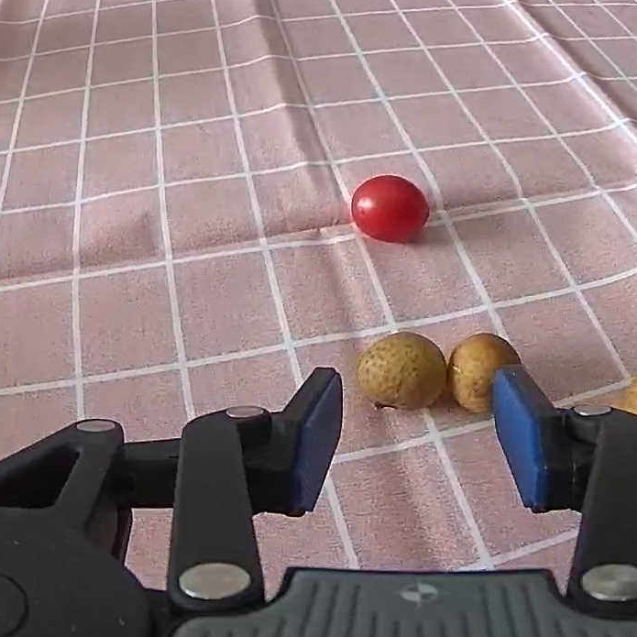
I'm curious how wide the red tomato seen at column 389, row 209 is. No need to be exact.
3 cm.
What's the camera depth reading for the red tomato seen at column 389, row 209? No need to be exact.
26 cm.
